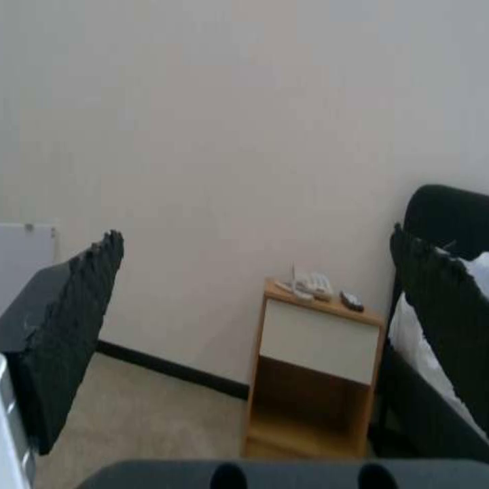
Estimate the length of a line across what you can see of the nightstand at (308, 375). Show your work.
Actual size ≈ 43.9 cm
Edges: (253, 367), (374, 386)
Size in pixels = √((374 - 253)² + (386 - 367)²) = 122 px
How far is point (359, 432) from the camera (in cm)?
108.7
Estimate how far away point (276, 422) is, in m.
1.178
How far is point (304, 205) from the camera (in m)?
1.398
